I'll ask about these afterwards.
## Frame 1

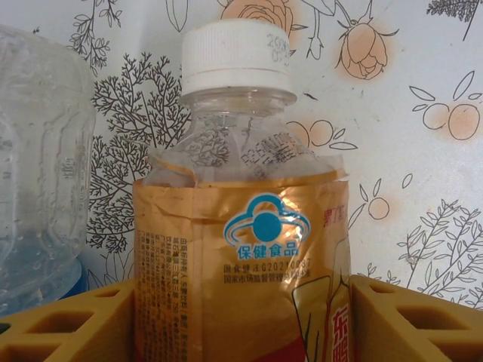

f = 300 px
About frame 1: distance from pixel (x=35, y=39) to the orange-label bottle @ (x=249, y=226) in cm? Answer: Estimated: 11.0 centimetres.
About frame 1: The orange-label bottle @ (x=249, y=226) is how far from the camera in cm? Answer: Approximately 6.2 centimetres.
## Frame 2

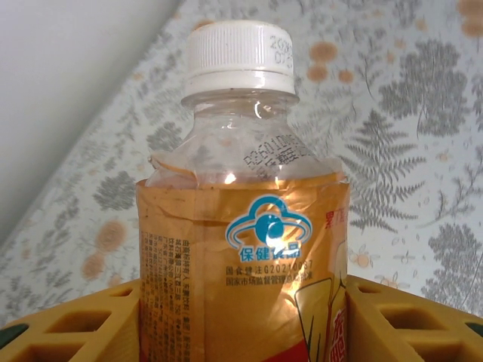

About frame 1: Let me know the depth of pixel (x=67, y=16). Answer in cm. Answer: Looks like 11.1 centimetres.
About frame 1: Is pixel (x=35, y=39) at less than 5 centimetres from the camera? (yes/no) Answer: No
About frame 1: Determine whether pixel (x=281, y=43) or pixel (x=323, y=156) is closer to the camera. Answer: Going with pixel (x=281, y=43).
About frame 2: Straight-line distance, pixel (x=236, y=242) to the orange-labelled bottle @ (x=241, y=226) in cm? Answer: Straight line: 0.4 centimetres.
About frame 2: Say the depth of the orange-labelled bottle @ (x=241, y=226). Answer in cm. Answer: Roughly 6.3 centimetres.
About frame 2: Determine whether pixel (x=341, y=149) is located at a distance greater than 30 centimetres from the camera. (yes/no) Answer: Yes
